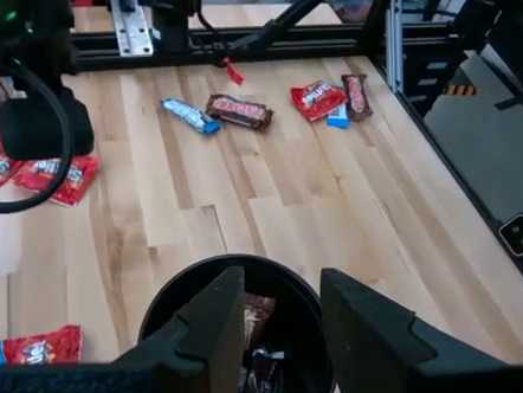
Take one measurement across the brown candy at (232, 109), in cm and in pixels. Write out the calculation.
Physical size ~ 9.6 cm
Edge pixels: (207, 103), (270, 119)
Size in the image = sqrt((270 - 207)**2 + (119 - 103)**2) = 65 px
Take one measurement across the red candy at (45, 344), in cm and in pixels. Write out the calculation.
Physical size ~ 7.1 cm
Edge pixels: (2, 347), (80, 343)
Size in the image = sqrt((80 - 2)**2 + (347 - 343)**2) = 78 px
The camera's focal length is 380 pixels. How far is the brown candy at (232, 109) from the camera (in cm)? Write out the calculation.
Depth = focal length * physical size / size in the image = 380 * 9.6 / 65 = 56.1 cm
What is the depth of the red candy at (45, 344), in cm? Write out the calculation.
Depth = focal length * physical size / size in the image = 380 * 7.1 / 78 = 34.6 cm
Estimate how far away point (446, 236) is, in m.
0.506
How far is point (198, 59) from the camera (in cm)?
62.9
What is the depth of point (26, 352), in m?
0.344
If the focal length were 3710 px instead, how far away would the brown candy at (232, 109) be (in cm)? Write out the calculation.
Depth = focal length * physical size / size in the image = 3710 * 9.6 / 65 = 547.9 cm
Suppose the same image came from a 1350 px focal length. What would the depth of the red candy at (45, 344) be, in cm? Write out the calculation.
Depth = focal length * physical size / size in the image = 1350 * 7.1 / 78 = 122.9 cm
